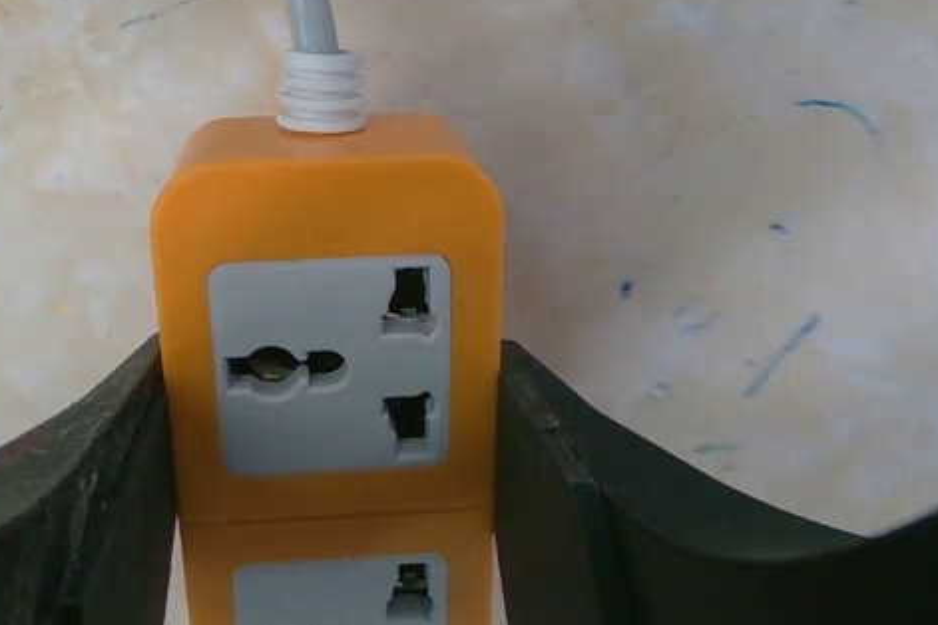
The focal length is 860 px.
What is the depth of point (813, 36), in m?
0.180
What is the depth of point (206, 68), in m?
0.185
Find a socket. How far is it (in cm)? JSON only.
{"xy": [331, 327], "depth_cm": 12.0}
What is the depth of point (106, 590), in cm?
8.3
